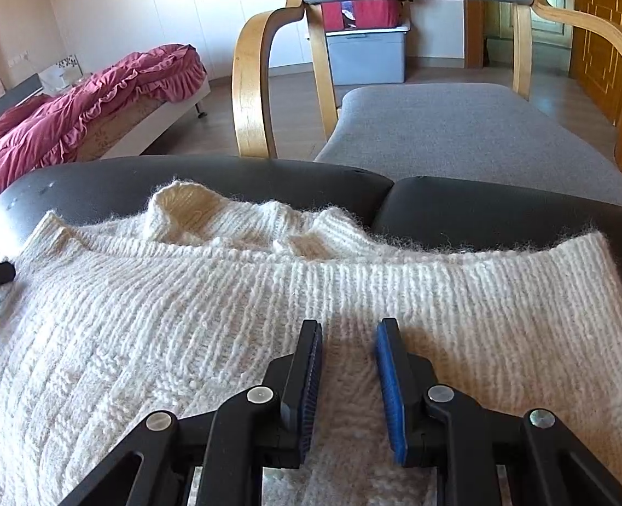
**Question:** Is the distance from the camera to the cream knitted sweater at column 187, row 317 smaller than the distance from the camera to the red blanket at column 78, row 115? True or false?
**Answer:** True

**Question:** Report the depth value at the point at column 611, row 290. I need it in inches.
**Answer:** 3.9 in

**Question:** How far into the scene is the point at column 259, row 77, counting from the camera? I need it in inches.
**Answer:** 12.0 in

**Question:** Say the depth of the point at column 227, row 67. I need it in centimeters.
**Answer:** 233.1 cm

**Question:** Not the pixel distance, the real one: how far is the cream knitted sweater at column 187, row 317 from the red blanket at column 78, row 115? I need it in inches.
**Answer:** 56.0 in

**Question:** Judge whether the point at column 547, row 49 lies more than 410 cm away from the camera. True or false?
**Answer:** False

